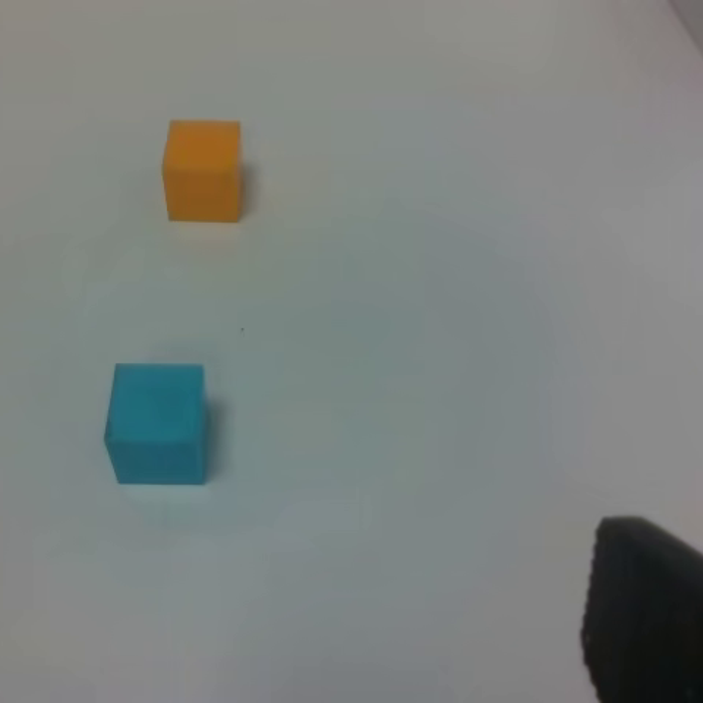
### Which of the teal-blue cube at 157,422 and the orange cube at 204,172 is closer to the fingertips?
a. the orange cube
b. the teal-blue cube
b.

